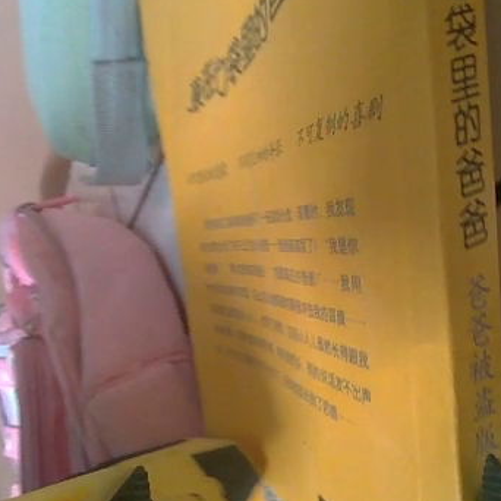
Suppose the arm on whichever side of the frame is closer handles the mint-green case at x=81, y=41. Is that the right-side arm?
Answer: no
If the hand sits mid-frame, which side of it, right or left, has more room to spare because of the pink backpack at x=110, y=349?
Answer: right
